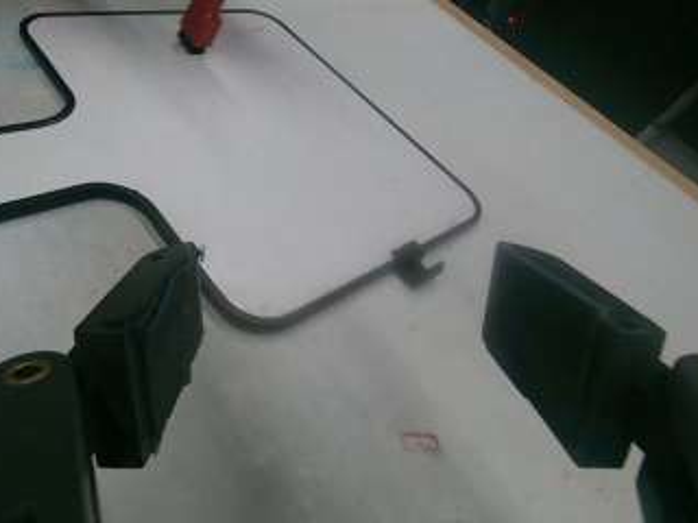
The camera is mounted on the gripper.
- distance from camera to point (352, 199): 0.219 metres.
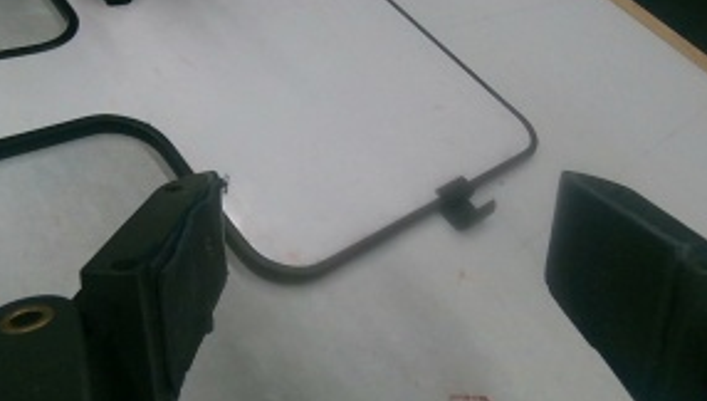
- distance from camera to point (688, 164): 0.290 metres.
